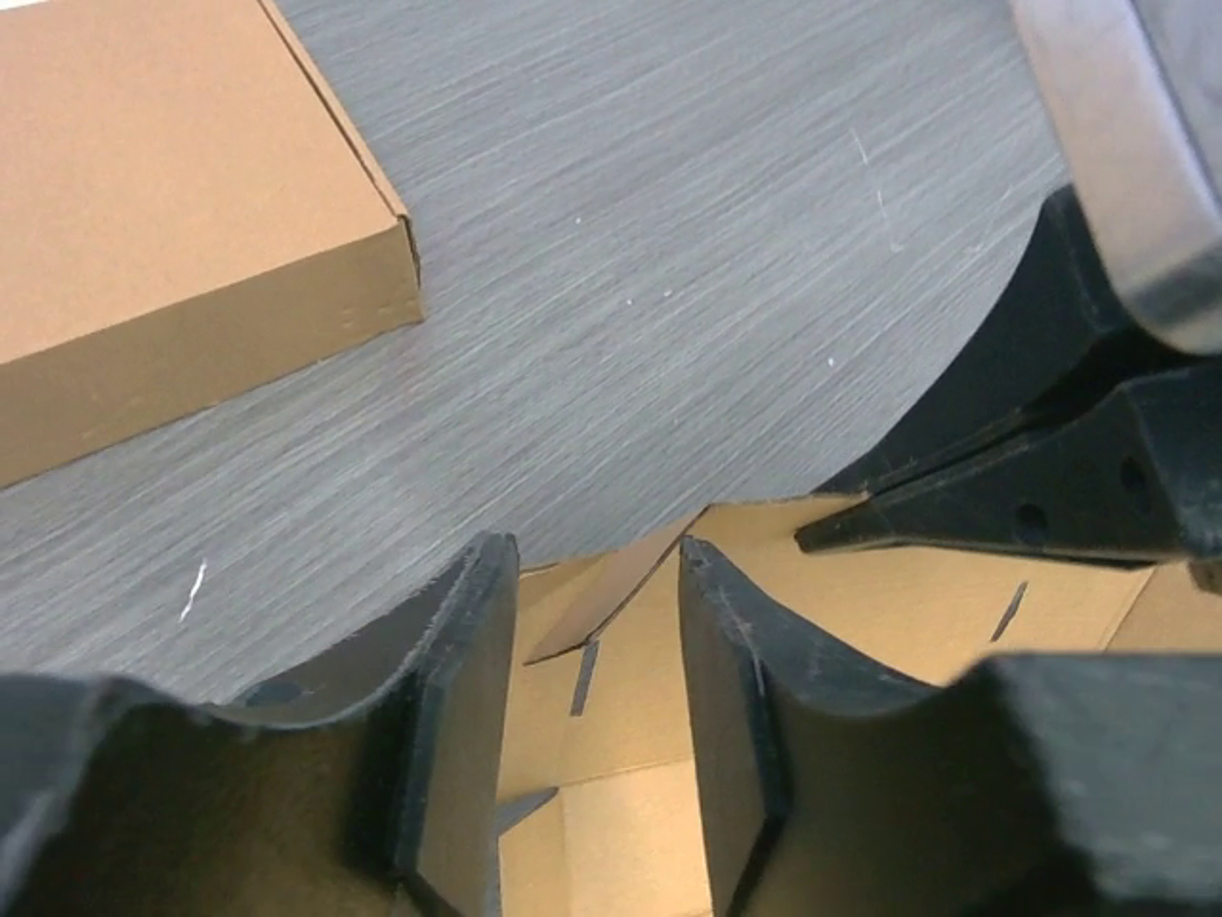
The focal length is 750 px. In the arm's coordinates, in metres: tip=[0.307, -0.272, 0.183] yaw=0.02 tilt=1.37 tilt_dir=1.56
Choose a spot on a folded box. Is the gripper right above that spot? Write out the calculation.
Folded box: at (172, 232)
Going straight down, the gripper lands at: (548, 707)
Offset right in the image ≈ -0.155 m
Offset up in the image ≈ 0.161 m
Image right, in the arm's axes = (cos(yaw), sin(yaw)) = (cos(0.02), sin(0.02)) = (1.000, 0.020)
Image up, in the arm's axes = (-sin(yaw), cos(yaw)) = (-0.020, 1.000)
Move = offset right × image right + offset up × image up = -0.155 × (1.000, 0.020) + 0.161 × (-0.020, 1.000) = (-0.158, 0.158) m
Goal = tip + move = (0.307, -0.272) + (-0.158, 0.158) = (0.149, -0.114) m
Distance to move = √((-0.158)² + 0.158²) = 0.223 m
Lined up (within 0.02 m)? 0.223 ≥ 0.02, so no
